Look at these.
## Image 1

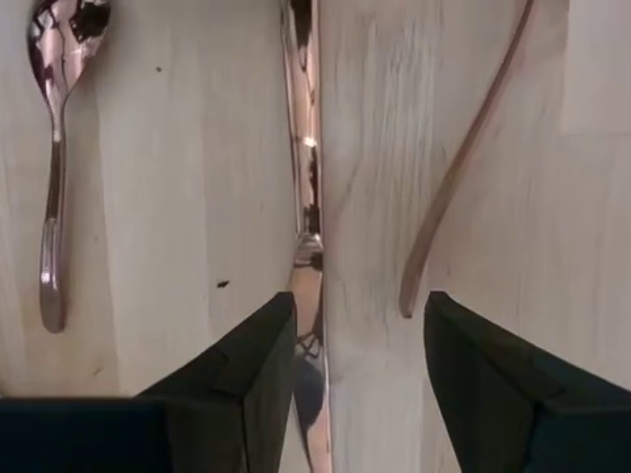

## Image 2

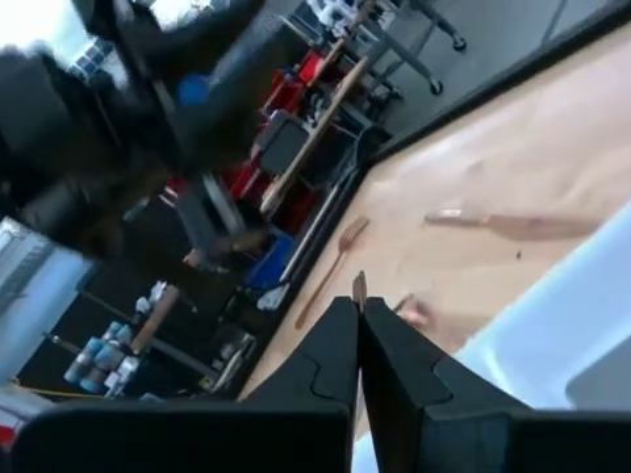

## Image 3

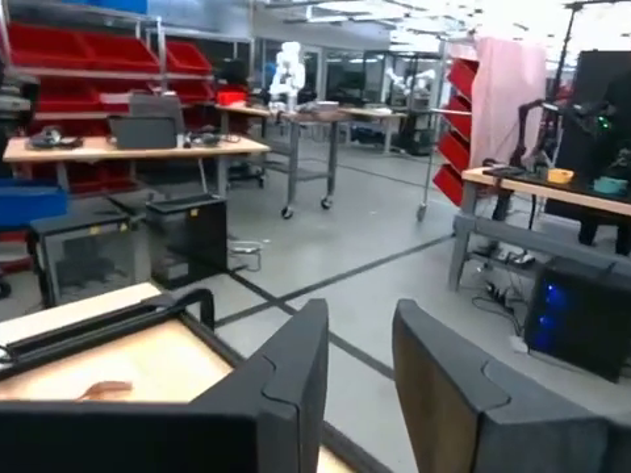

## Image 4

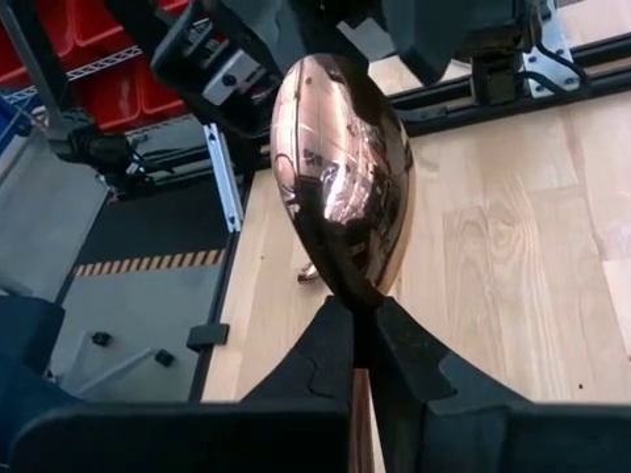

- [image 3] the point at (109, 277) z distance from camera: 249.3 cm
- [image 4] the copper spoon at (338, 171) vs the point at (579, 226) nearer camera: the copper spoon at (338, 171)
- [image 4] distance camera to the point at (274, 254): 55.6 cm
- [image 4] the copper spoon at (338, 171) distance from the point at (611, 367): 36.6 cm
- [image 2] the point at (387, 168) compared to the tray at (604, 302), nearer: the tray at (604, 302)
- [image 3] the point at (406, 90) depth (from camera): 601.7 cm
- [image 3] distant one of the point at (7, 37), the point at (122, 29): the point at (122, 29)
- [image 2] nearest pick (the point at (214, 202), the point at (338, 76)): the point at (214, 202)
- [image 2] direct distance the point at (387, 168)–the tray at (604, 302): 55.2 cm
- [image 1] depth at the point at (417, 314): 17.7 cm
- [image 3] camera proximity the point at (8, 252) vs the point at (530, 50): the point at (8, 252)
